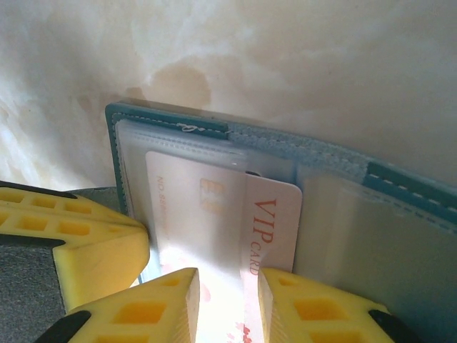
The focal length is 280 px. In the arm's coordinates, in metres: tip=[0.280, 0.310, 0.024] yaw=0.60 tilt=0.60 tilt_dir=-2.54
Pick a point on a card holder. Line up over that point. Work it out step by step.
Card holder: at (378, 229)
Where the gripper would land: (237, 272)
Offset right in the picture ≈ 0.037 m
Offset up in the picture ≈ 0.029 m
Picture right, in the arm's axes = (cos(yaw), sin(yaw)) = (cos(0.60), sin(0.60)) = (0.825, 0.565)
Picture up, in the arm's axes = (-sin(yaw), cos(yaw)) = (-0.565, 0.825)
Move = offset right · picture right + offset up · picture up = 0.037 · (0.825, 0.565) + 0.029 · (-0.565, 0.825) = (0.014, 0.045) m
Goal = tip + move = (0.280, 0.310) + (0.014, 0.045) = (0.294, 0.355) m
Distance to move = √(0.014² + 0.045²) = 0.047 m
Lined up to begin with (within 0.02 m)? 0.047 ≥ 0.02, so no
